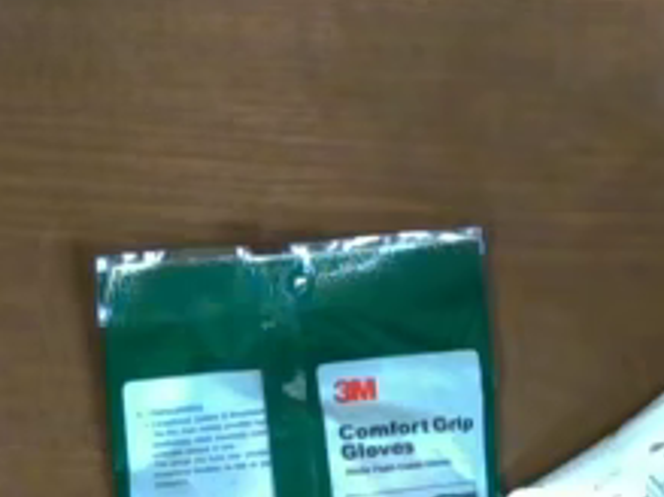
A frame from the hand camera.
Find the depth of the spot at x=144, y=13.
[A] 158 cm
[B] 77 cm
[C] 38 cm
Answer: [C]
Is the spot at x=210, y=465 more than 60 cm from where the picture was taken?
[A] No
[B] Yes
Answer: [A]
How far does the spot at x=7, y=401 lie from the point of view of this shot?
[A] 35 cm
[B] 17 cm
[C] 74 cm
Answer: [A]
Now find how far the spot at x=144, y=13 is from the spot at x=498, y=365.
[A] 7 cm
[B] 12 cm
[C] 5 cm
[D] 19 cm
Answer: [D]
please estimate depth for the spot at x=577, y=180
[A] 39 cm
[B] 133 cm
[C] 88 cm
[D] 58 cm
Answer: [A]
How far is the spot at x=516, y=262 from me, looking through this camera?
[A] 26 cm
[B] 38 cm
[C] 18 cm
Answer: [B]
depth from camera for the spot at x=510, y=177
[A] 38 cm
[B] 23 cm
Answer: [A]
